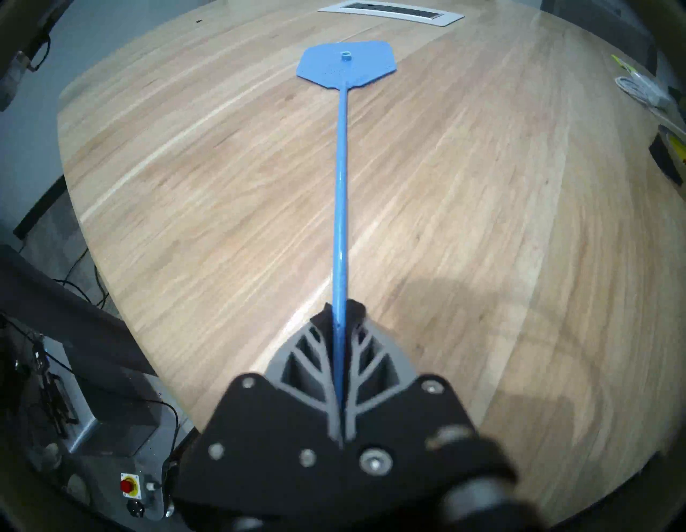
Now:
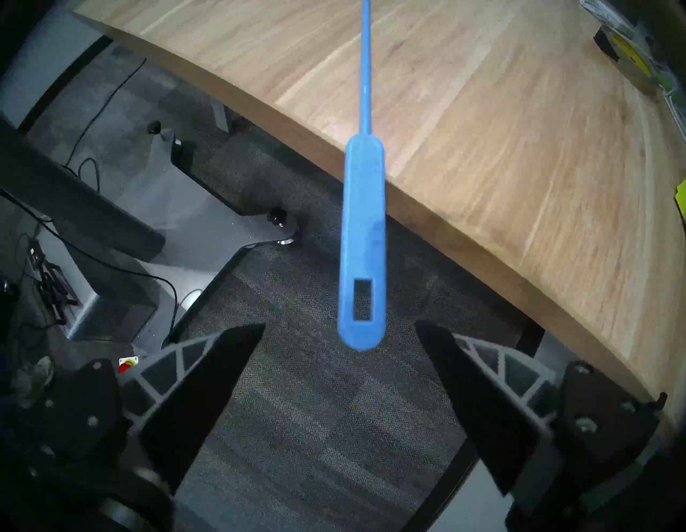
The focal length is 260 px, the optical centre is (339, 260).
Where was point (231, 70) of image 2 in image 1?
[155, 342]
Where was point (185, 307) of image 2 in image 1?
[185, 430]
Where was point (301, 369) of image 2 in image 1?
hidden
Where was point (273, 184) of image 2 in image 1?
hidden
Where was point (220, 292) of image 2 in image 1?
hidden
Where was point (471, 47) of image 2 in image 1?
[514, 265]
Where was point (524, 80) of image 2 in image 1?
[594, 319]
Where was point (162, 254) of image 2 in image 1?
hidden
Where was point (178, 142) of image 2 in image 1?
hidden
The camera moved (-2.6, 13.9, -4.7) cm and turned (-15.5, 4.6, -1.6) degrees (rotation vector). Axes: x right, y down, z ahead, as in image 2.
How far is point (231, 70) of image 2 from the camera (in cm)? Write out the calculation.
Same point in image 1: (155, 342)
Lens distortion: too large to triangulate
Depth ≈ 16.5 cm
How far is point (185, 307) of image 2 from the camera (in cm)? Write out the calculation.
Same point in image 1: (185, 430)
Lens distortion: too large to triangulate
Depth ≈ 78.0 cm
